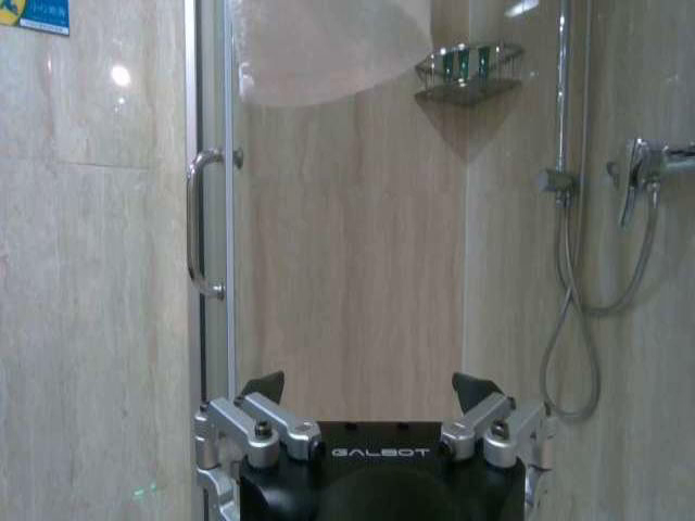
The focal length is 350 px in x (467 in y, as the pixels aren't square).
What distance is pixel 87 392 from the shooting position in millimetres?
792

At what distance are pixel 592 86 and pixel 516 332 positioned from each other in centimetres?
48.6

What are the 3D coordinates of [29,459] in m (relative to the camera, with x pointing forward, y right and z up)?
(0.759, -0.699, -0.314)

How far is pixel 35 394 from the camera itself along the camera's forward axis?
0.758m

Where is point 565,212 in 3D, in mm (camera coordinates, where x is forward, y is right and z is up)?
(832, 498, 95)

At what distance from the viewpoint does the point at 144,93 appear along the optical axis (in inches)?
32.04

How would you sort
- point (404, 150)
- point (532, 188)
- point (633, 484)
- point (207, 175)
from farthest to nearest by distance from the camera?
point (404, 150), point (532, 188), point (633, 484), point (207, 175)

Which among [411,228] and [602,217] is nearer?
[602,217]

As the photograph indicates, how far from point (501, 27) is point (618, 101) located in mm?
413

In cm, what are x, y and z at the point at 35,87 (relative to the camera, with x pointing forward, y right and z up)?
(73.9, -66.9, 28.1)

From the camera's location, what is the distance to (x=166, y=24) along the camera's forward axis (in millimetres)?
826

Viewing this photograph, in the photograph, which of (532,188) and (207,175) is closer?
(207,175)

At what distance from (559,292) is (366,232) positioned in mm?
515

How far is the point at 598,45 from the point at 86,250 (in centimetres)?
117.9

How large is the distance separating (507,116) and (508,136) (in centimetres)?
4.5

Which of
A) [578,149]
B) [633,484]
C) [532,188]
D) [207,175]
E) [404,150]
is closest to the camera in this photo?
[207,175]

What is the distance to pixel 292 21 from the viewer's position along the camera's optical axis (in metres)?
0.233

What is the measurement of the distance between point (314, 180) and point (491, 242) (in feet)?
1.796

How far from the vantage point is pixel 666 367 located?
2.204ft

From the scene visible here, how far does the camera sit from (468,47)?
3.450 ft

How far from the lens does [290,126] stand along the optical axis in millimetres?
956

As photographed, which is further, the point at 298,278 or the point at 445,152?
the point at 445,152

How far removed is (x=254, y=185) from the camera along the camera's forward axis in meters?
0.918
